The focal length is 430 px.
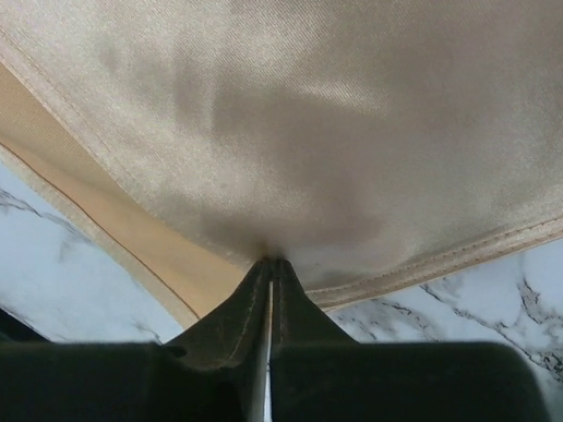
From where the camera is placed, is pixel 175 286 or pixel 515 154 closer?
pixel 515 154

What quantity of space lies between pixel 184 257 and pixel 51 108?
6.6 centimetres

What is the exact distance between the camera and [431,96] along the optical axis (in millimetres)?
104

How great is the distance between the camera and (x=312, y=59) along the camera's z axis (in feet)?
0.345

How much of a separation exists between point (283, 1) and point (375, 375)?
9.0cm

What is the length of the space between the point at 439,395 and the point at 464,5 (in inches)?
3.47

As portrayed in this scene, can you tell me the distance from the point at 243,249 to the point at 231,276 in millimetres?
17

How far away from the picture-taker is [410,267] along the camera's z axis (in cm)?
13.8

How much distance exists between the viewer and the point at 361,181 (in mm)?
123

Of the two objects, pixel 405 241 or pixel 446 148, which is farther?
pixel 405 241

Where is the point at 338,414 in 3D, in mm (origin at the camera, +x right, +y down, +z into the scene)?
(4, 15, 30)

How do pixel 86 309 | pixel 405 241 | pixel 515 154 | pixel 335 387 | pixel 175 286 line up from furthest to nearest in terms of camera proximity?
1. pixel 86 309
2. pixel 175 286
3. pixel 405 241
4. pixel 515 154
5. pixel 335 387

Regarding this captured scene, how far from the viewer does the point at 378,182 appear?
0.400ft

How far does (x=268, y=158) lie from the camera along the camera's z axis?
12.6 cm

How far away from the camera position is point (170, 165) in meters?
0.135

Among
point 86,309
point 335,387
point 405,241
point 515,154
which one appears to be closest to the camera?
point 335,387

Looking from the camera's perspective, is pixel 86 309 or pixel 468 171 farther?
pixel 86 309

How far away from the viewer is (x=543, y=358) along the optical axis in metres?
0.150

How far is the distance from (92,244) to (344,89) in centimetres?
11.6

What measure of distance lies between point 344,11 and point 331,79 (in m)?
0.016

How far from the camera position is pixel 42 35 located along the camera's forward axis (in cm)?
11.8

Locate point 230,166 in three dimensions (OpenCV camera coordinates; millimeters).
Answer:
(-15, -14, 130)

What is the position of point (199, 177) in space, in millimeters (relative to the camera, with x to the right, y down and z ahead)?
(-26, -11, 135)
